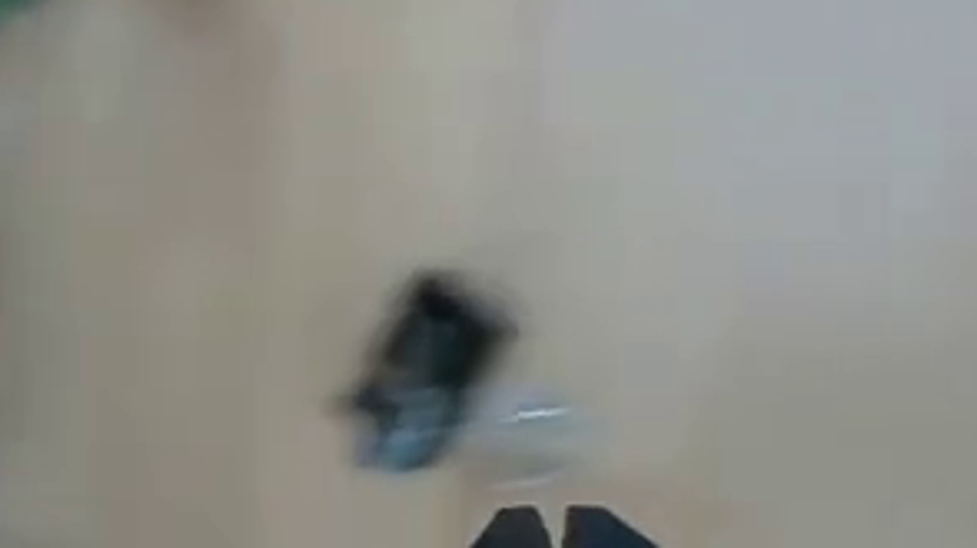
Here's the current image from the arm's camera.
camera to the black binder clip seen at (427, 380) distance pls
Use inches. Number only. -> 8
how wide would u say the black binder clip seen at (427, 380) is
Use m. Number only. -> 0.02
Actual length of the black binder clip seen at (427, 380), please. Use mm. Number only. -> 39
